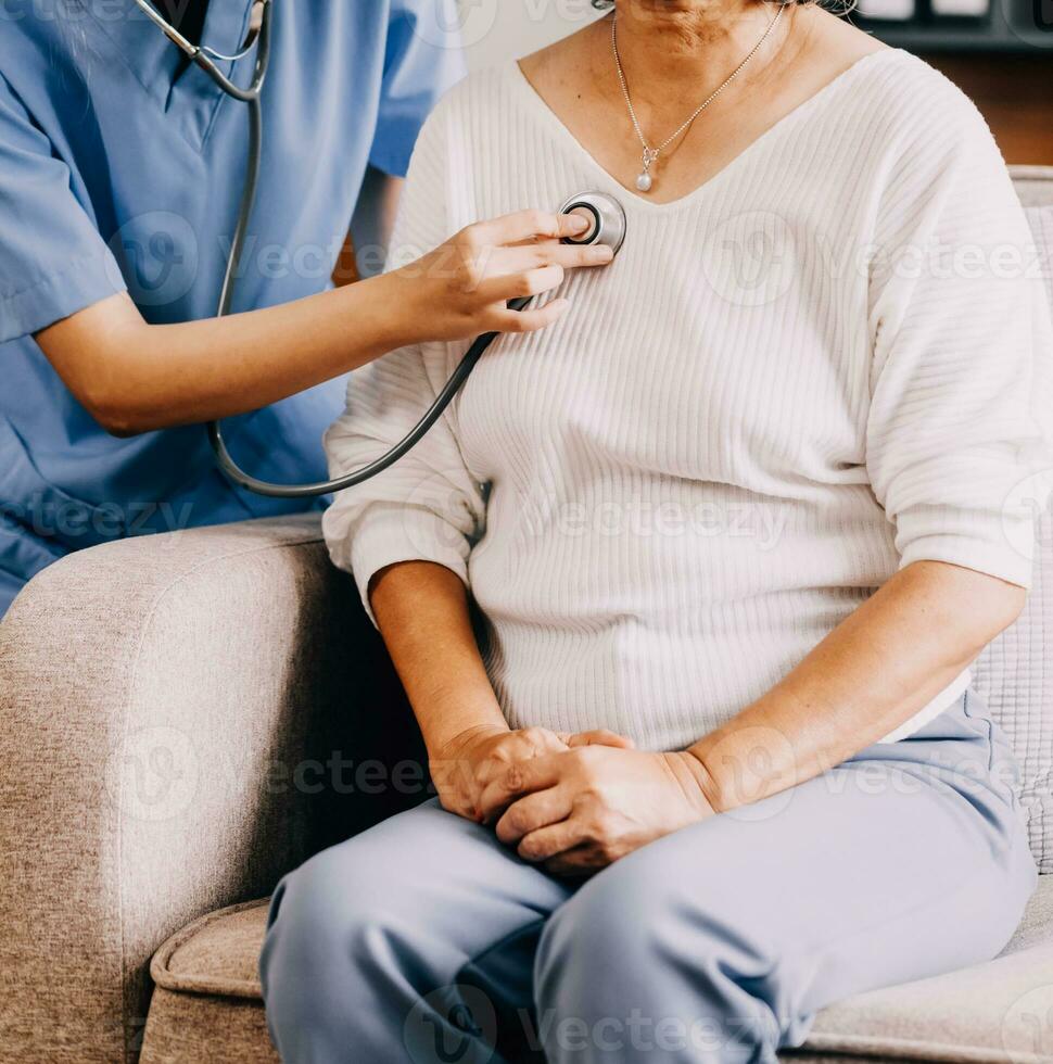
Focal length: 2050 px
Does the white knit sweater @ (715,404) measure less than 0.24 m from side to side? No.
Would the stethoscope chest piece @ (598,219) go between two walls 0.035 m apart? No.
